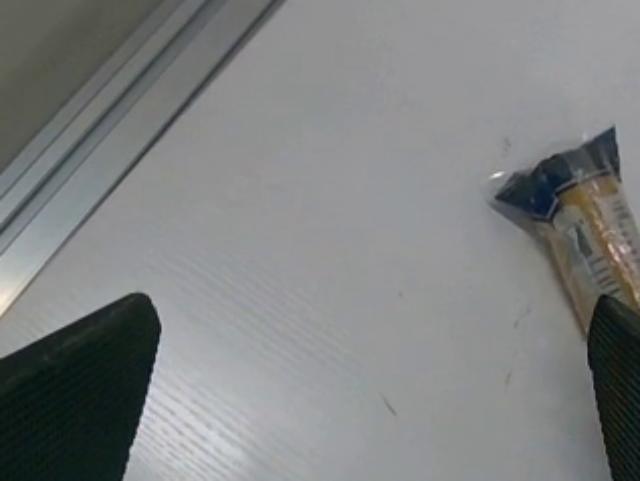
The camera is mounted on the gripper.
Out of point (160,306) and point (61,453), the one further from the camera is point (160,306).
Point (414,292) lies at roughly 42.5 cm from the camera.
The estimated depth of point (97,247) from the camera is 40.4 cm.
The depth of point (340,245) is 42.6 cm.
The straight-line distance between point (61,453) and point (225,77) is 35.1 cm.
